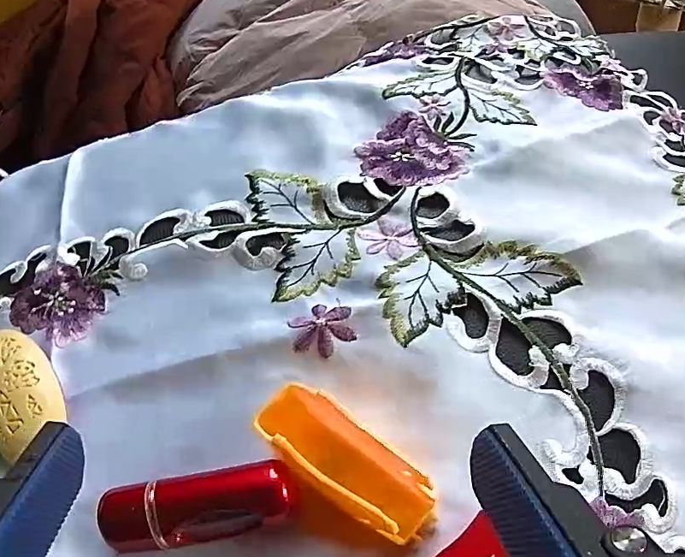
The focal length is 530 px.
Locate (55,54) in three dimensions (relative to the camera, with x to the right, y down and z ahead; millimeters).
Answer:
(-306, -248, 473)

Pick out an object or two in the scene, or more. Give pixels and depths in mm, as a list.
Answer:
- red tube (195, 516): 157 mm

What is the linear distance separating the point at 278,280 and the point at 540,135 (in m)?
0.175

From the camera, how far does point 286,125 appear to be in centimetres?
31.4

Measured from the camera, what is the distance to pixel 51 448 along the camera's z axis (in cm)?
9.3

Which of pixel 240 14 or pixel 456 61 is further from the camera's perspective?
pixel 240 14

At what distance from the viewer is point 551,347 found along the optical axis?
20.6cm

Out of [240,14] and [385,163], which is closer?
[385,163]

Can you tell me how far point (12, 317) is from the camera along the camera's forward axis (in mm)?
240

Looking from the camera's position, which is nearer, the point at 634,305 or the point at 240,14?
the point at 634,305

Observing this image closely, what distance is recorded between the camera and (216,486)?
0.162 metres

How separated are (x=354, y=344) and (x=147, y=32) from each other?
1.435 ft

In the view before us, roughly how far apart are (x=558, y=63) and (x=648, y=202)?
145 millimetres

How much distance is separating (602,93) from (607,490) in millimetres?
259

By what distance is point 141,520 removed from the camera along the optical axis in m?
0.155

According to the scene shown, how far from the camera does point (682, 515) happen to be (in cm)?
15.2

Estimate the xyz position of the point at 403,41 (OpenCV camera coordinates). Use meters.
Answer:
(0.053, -0.189, 0.392)

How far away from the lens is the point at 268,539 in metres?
0.170
